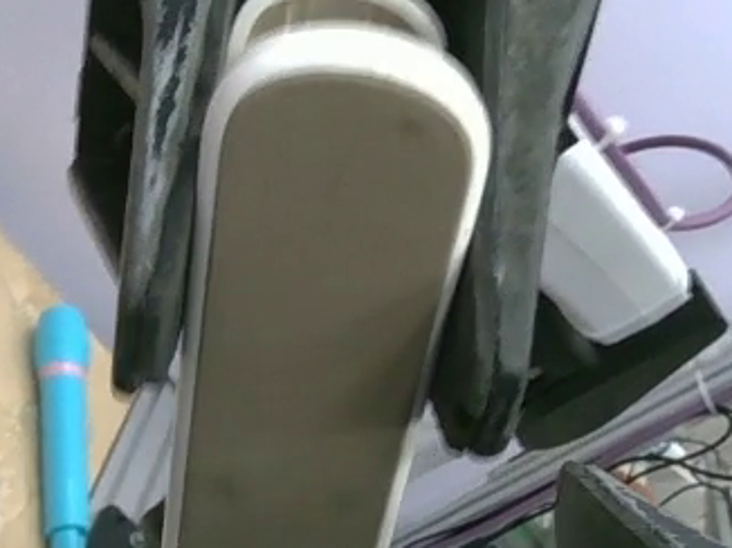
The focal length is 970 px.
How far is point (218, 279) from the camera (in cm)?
10.0
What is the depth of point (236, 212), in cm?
9.7
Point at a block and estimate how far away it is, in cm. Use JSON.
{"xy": [324, 358], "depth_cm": 10.5}
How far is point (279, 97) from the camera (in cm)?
9.2
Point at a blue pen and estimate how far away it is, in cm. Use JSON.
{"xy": [61, 436], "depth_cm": 73.3}
